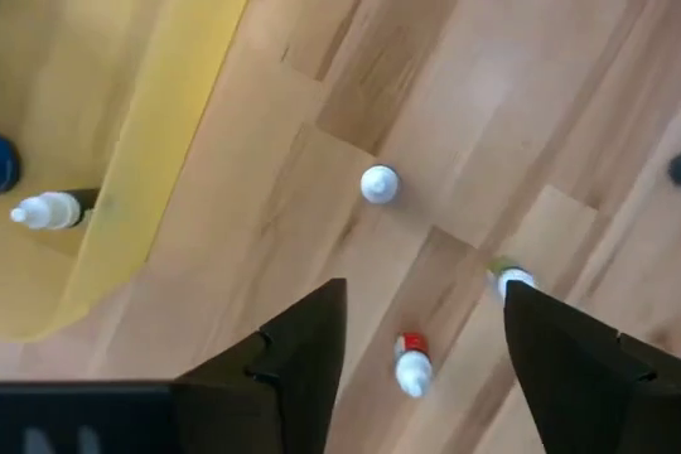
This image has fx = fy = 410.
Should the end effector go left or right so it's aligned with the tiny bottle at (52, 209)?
left

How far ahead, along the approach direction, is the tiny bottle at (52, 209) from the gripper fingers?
8.0 centimeters

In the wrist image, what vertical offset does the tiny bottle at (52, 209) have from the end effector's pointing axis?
up: 0.1 centimeters

